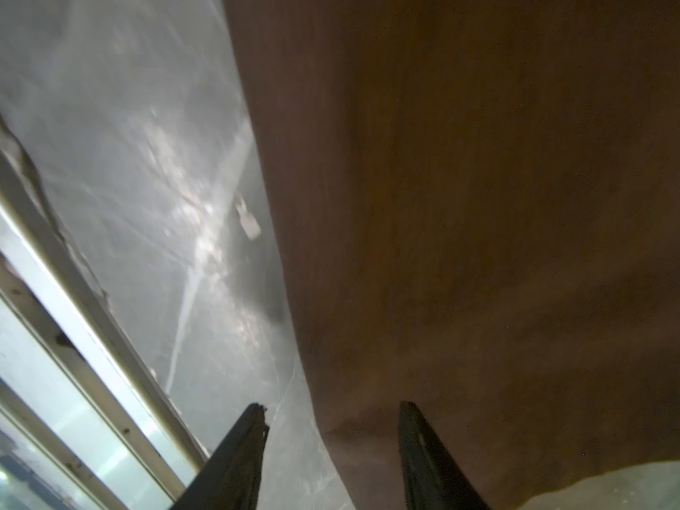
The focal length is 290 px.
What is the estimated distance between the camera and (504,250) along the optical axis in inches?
4.79

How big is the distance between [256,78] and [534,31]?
85 millimetres

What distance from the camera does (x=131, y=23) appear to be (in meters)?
0.07

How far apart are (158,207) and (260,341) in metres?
0.06

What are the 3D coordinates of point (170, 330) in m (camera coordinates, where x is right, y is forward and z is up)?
(-0.068, 0.109, -0.028)

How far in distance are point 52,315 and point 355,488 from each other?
168mm

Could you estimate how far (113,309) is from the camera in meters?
0.10

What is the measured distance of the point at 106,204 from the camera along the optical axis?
0.292 feet

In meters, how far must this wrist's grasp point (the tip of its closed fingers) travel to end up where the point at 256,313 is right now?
0.04

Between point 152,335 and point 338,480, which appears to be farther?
point 338,480

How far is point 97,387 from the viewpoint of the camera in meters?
0.11

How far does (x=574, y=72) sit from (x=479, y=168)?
3.8 cm

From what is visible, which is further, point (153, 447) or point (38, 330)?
point (153, 447)

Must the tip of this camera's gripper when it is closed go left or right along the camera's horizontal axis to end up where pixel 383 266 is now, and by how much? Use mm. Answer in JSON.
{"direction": "right", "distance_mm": 23}

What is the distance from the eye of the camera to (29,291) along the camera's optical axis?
3.61 inches

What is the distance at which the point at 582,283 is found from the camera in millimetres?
135

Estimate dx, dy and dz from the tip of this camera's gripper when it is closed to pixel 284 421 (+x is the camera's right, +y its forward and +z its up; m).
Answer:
(-0.021, 0.044, -0.025)

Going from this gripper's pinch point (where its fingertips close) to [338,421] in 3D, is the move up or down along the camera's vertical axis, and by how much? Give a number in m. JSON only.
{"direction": "down", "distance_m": 0.025}

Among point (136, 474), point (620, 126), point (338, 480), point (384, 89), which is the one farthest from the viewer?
point (338, 480)

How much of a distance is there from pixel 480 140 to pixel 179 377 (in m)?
0.14

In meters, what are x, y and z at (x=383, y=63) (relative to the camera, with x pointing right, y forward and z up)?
(0.013, 0.086, 0.053)

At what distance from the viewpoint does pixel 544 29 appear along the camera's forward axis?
92 mm

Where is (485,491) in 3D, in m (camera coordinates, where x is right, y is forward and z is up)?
(0.092, 0.188, -0.140)

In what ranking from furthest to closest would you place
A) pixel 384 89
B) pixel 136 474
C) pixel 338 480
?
1. pixel 338 480
2. pixel 136 474
3. pixel 384 89

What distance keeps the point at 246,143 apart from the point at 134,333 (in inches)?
3.24

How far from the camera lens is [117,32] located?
0.07 m

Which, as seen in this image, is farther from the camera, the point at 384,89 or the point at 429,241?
the point at 429,241
